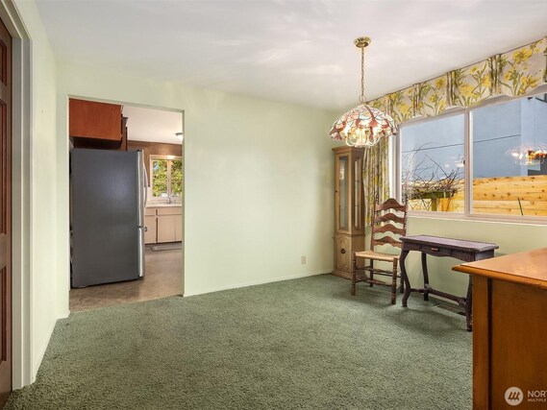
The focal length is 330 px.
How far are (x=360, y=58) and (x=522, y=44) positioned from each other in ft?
4.33

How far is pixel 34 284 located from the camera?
2113mm

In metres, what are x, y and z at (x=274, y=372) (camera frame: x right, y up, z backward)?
(0.01, -1.07, -2.09)

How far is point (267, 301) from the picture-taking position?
11.5 feet

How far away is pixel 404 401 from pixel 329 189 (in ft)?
10.7

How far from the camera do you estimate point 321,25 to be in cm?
240

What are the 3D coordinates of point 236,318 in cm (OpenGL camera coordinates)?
(-34, -105, -304)

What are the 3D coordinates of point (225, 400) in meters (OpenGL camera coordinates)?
(-0.26, -1.09, -1.81)

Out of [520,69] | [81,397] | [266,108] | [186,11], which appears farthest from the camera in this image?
[266,108]

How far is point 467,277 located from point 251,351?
7.62 ft

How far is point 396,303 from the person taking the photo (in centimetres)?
336

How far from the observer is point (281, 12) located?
7.37 feet

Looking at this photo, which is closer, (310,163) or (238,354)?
(238,354)

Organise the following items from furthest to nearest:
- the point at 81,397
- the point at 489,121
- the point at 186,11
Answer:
the point at 489,121 → the point at 186,11 → the point at 81,397

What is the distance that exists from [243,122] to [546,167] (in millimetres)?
3171

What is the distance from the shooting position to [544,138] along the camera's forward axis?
2833 millimetres

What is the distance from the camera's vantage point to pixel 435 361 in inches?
85.7

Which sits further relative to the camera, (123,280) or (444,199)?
(123,280)

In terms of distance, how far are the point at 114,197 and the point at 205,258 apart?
1.56 metres

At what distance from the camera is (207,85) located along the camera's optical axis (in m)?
3.74

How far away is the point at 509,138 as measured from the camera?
3.08 m

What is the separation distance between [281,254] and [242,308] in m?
1.23

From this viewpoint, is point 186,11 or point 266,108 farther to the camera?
point 266,108
